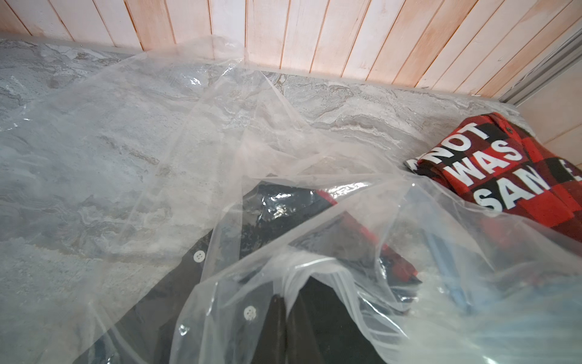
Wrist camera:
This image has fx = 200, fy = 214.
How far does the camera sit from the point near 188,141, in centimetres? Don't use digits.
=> Thirty-one centimetres
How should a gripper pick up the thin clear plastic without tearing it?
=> Pinch a fold and lift slowly
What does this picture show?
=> A large clear plastic bag or sheet lies over dark fabric on a grey marbled surface, with a red and black checked cloth bearing white letters to the right and wooden slats behind.
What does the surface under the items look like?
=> Grey, marbled or stone-like
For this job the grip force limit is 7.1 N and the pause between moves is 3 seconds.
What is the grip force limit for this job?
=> The grip force limit is 7.1 N.
